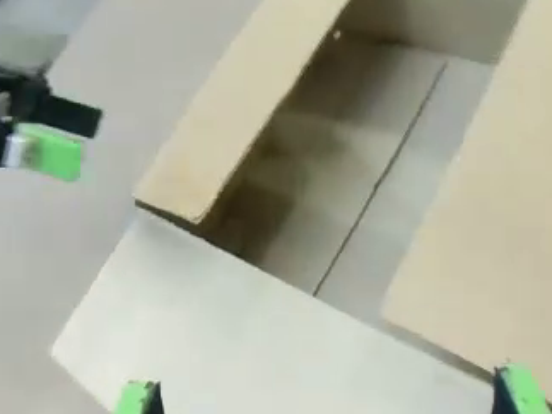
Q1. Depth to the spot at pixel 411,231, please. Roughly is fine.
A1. 46 centimetres

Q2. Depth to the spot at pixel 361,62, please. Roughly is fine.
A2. 55 centimetres

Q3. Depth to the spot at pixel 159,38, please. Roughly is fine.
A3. 72 centimetres

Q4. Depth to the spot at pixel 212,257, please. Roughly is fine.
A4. 41 centimetres

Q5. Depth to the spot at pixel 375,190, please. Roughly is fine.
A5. 49 centimetres

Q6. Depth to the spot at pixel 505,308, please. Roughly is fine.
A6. 28 centimetres

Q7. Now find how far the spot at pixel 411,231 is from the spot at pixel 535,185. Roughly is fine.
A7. 17 centimetres

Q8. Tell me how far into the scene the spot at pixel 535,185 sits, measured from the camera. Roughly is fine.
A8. 30 centimetres

